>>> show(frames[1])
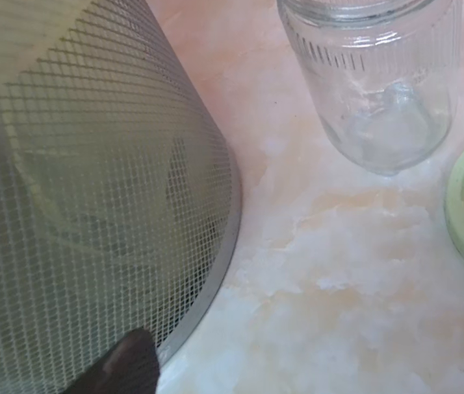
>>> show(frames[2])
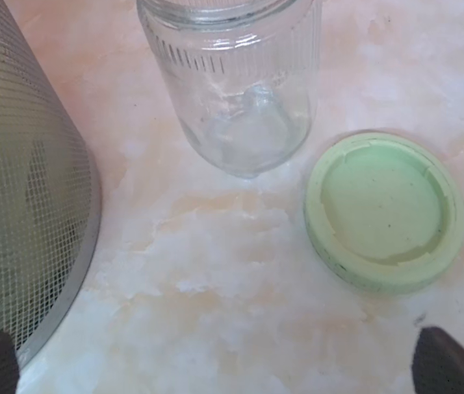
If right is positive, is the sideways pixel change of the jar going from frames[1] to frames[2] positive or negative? Negative.
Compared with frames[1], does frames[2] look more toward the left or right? Right.
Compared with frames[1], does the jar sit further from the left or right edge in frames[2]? Right.
